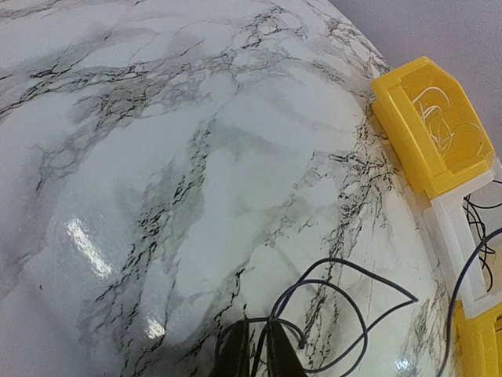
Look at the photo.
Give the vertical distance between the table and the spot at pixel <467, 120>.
Its height is 6.4 cm.
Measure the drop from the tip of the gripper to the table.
The drop is 2.2 cm.
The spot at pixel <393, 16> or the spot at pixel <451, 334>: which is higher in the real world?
It's the spot at pixel <393, 16>.
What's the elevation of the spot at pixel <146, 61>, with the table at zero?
It's 0.0 cm up.
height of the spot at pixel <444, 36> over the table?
It's 10.1 cm up.
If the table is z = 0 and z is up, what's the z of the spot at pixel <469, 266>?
It's 3.8 cm up.
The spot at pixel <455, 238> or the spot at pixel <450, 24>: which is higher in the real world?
It's the spot at pixel <450, 24>.
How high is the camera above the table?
The camera is at 11.6 cm.
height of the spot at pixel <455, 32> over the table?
It's 12.3 cm up.
